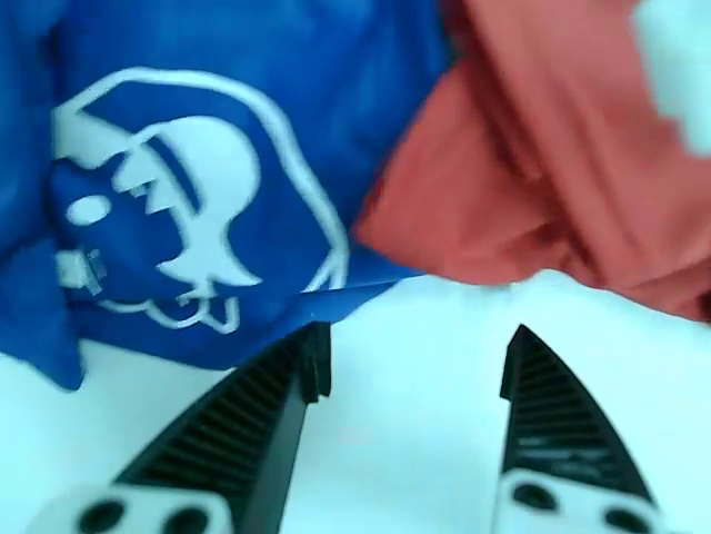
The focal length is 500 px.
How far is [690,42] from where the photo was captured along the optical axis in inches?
6.37

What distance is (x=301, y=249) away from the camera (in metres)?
0.173

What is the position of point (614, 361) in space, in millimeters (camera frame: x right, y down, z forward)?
(99, 36, 193)

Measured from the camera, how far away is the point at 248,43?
15.8 centimetres

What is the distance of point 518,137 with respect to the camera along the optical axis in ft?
0.439

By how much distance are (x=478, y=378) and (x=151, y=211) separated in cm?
14.1

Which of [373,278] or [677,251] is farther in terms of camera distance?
[373,278]

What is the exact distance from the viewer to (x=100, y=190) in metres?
0.179

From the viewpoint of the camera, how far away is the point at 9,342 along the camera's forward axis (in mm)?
202

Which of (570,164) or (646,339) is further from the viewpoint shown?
(646,339)

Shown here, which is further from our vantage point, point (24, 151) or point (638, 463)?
point (638, 463)

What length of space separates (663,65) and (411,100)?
0.091 meters

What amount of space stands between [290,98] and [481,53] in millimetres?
62

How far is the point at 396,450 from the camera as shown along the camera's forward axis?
8.59 inches

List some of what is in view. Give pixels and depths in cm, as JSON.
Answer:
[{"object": "blue shirt", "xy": [201, 189], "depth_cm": 17.5}]

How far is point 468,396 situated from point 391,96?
0.125 meters

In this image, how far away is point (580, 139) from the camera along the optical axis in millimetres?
127

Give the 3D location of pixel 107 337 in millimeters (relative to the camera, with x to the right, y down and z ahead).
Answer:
(-109, 31, 220)
